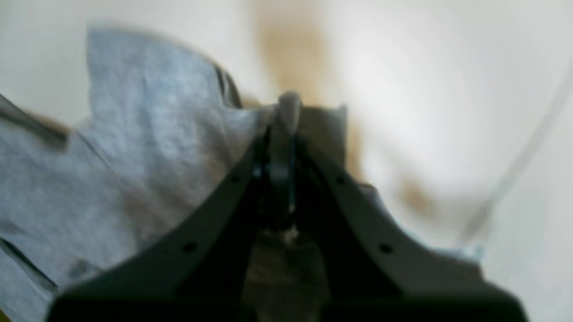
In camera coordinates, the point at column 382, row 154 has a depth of 13 centimeters.
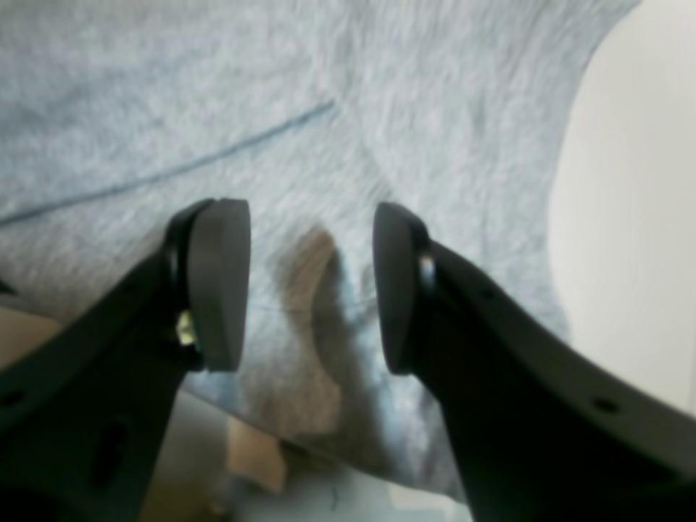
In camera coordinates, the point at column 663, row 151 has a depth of 19 centimeters.
